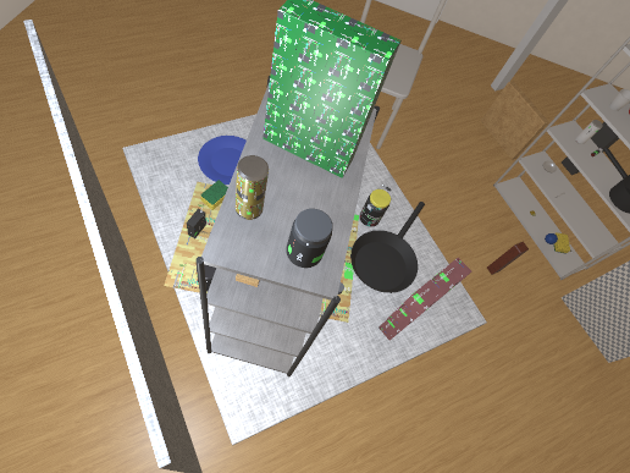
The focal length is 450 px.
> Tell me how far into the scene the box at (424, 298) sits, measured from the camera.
1.23 metres
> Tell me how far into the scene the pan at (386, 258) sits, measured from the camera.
1.62 metres
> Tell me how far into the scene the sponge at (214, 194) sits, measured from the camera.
1.57 metres
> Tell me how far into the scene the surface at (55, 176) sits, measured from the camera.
2.42 metres
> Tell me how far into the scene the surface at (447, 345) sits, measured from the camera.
2.37 metres
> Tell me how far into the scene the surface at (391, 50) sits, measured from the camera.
0.69 metres
